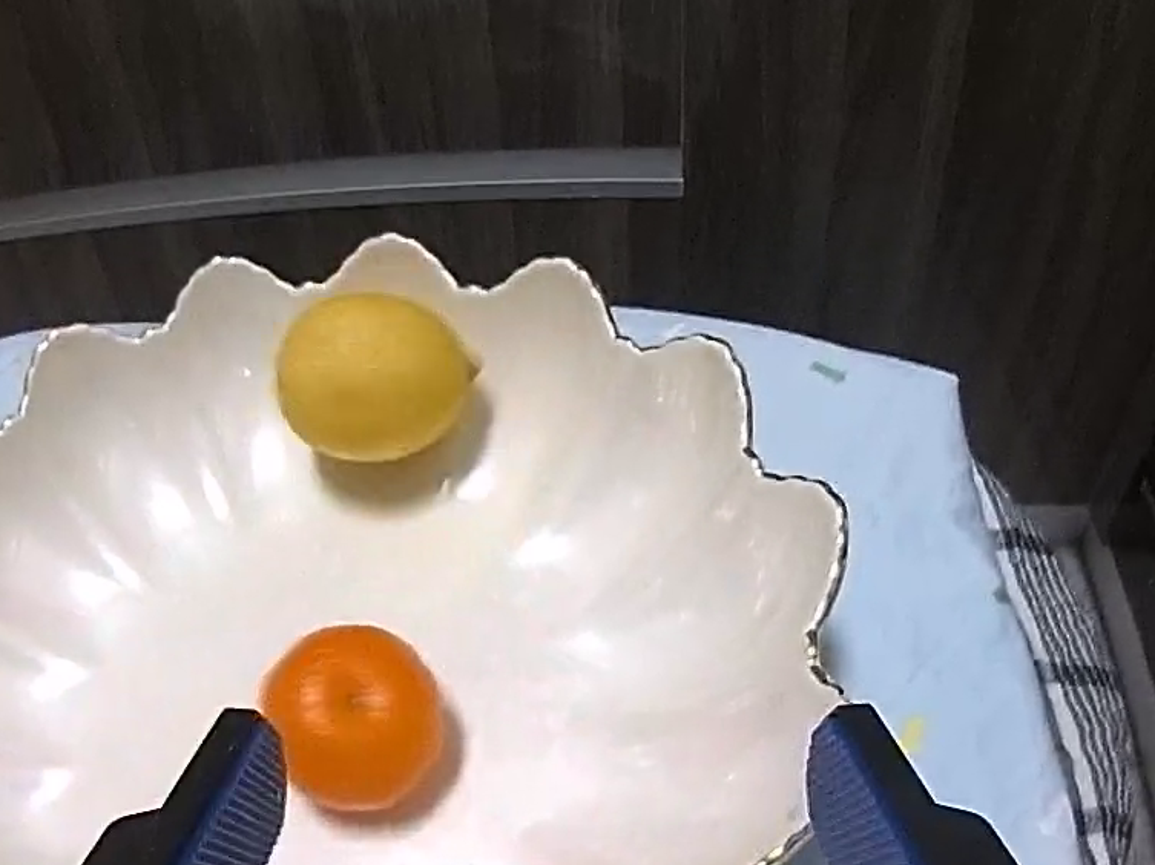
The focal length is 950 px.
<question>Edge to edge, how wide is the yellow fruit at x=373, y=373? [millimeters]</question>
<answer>About 61 millimeters.</answer>
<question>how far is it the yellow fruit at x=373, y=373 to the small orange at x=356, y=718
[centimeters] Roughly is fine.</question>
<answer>About 11 centimeters.</answer>
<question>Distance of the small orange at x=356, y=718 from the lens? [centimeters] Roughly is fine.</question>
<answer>About 22 centimeters.</answer>
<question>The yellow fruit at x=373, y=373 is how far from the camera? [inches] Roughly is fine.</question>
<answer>About 11 inches.</answer>
